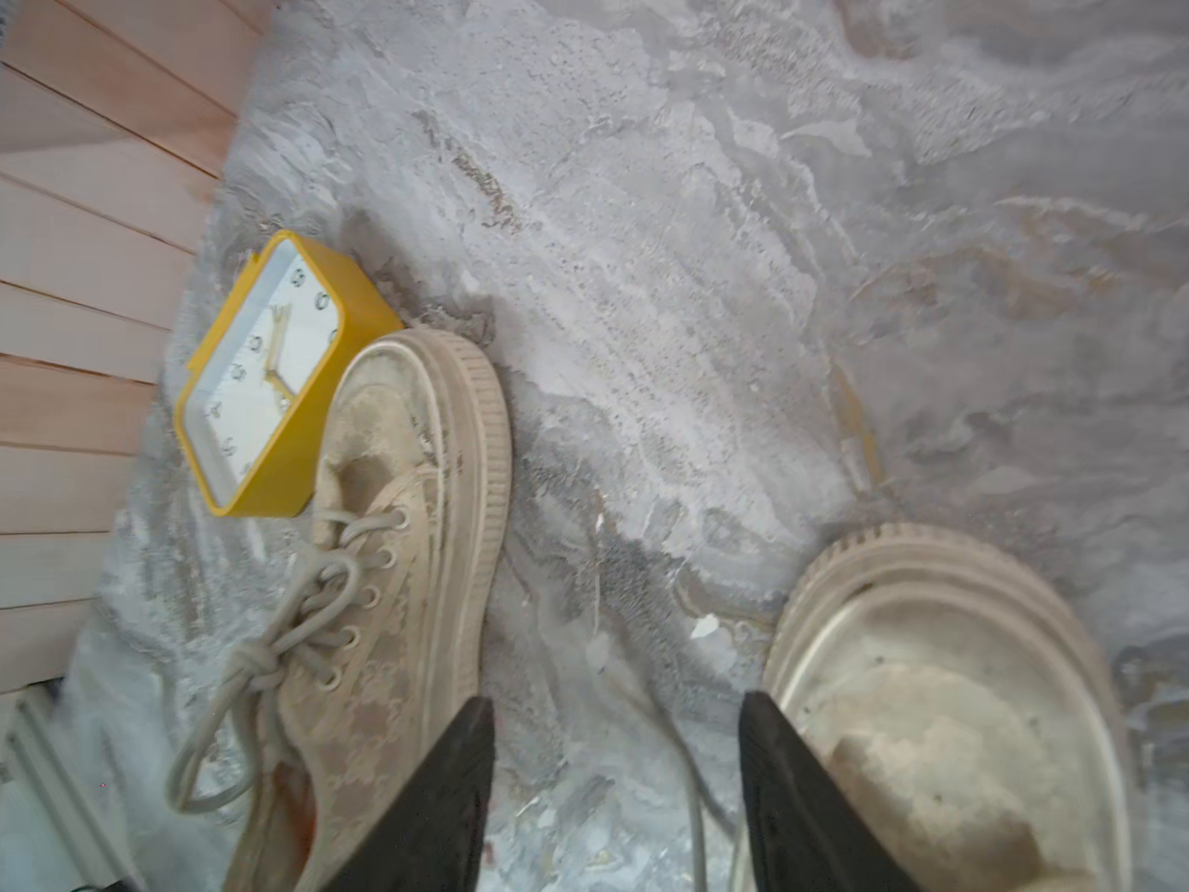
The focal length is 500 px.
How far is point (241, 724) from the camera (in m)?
0.18
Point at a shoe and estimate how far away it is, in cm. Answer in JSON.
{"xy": [344, 692], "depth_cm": 19.0}
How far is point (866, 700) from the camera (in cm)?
13.9
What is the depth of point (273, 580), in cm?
32.7
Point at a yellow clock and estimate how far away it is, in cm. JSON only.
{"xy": [304, 311], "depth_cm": 28.5}
